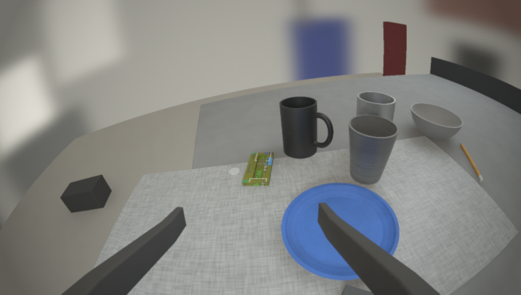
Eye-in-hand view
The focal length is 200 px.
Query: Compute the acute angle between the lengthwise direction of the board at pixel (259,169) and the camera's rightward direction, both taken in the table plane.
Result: about 82 degrees
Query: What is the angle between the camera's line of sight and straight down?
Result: about 59 degrees
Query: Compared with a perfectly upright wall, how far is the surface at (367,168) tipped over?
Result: about 8 degrees
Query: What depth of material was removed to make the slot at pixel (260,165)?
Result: about 0.007 m
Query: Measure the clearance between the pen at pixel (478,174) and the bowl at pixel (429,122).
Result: about 0.028 m
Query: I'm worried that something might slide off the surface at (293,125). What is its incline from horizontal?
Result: about 90 degrees
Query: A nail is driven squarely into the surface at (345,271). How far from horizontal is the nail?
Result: about 62 degrees
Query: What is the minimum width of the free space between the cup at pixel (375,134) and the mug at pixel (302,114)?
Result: about 0.035 m
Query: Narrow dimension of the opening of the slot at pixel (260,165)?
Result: about 0.016 m
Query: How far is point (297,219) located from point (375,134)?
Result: about 0.189 m
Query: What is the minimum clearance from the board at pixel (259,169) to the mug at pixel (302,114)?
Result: about 0.022 m
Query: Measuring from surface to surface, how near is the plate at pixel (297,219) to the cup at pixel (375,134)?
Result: about 0.018 m
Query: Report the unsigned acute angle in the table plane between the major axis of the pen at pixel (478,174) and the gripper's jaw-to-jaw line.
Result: about 63 degrees
